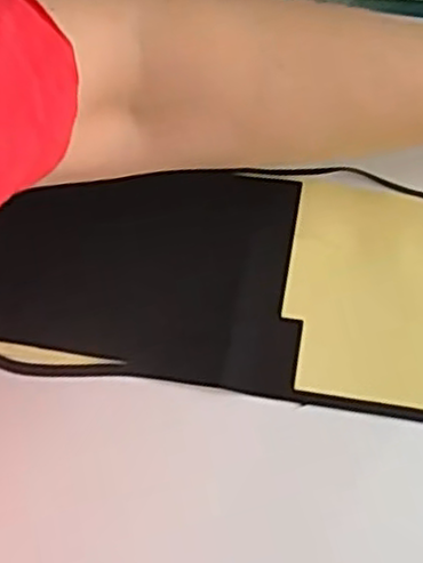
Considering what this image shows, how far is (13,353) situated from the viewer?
351 mm

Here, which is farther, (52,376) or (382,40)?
(52,376)

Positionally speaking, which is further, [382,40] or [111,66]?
[382,40]

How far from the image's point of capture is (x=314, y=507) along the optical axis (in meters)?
0.328

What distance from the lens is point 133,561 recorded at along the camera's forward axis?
330 mm

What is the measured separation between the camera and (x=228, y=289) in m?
0.352

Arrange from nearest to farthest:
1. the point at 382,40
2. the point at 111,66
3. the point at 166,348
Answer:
the point at 111,66, the point at 382,40, the point at 166,348

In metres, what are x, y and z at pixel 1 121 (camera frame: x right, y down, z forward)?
(-0.064, -0.049, 0.247)

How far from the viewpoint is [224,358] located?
13.45 inches

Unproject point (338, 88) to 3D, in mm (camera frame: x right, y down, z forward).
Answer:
(50, -76, 306)

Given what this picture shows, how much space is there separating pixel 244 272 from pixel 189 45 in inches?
4.37

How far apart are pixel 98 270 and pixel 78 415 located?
0.061 m

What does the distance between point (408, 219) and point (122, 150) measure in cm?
14.5

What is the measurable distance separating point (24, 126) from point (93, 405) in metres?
0.134

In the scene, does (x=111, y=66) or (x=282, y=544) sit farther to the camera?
(x=282, y=544)

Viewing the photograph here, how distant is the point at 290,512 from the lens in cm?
32.9

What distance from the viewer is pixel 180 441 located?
13.27 inches

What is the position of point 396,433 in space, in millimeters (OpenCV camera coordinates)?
(74, 60, 330)

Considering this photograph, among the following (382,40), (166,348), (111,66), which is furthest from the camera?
(166,348)

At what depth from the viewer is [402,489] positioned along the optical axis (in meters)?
0.324

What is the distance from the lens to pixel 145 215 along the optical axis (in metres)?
0.364

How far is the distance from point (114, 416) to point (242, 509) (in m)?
0.063

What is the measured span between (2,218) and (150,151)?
0.300 ft
